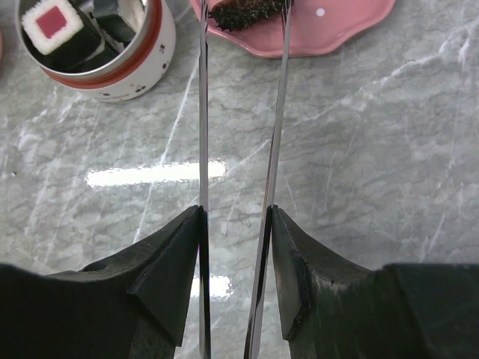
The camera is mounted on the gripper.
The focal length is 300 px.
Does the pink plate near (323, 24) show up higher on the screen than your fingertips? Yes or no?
Yes.
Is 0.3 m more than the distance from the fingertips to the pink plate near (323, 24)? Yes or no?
Yes.
